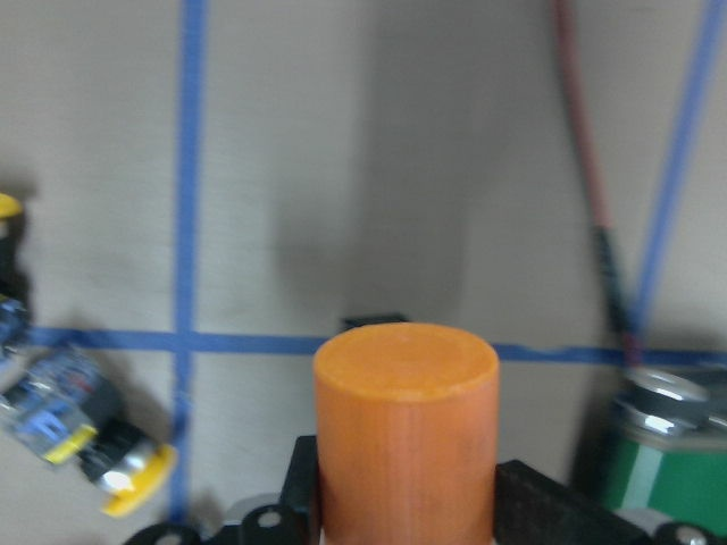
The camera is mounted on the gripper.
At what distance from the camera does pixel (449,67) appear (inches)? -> roughly 9.6 in
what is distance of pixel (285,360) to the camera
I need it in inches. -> roughly 10.5 in
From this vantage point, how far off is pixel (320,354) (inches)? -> roughly 5.5 in
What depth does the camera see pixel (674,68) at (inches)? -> roughly 10.2 in
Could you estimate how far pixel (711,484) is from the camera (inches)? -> roughly 9.2 in
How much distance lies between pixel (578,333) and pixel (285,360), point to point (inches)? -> roughly 6.2 in
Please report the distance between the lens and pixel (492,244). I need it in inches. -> roughly 10.5 in
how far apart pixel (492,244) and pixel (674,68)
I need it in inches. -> roughly 4.8 in
